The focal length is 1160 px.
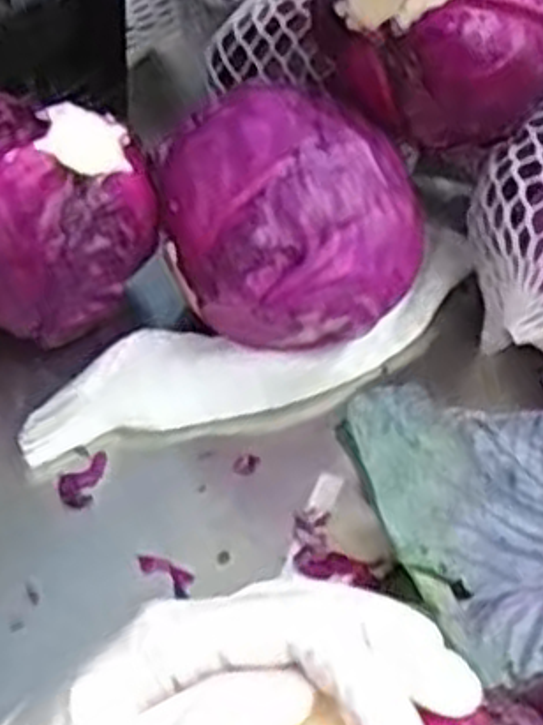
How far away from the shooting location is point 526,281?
0.538 m

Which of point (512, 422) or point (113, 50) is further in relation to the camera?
point (113, 50)

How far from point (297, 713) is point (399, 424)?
19.1cm

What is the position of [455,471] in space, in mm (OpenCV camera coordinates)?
(80, 47, 507)

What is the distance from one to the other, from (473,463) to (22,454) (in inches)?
8.13

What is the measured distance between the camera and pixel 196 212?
0.528m

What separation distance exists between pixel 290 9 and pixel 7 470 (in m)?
0.278

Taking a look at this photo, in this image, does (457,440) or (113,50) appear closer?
(457,440)

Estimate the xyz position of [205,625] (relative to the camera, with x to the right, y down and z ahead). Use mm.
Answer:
(-17, 69, 321)

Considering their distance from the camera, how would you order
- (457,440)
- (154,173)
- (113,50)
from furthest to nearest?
(113,50) > (154,173) > (457,440)

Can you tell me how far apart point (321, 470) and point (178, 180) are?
15.1cm

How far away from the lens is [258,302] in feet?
1.722

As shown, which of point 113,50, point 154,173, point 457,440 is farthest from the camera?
point 113,50

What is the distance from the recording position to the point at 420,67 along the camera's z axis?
494 mm

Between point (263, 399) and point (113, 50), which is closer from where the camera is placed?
point (263, 399)

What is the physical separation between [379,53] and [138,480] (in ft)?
0.737

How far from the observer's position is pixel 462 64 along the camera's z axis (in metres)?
0.491

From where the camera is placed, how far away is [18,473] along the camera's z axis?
0.550 m

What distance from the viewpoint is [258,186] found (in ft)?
1.661

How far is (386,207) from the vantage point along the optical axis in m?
0.518

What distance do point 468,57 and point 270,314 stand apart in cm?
14.5

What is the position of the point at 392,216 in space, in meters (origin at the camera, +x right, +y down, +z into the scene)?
(0.055, -0.066, 0.521)

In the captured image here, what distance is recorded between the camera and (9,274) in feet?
1.723
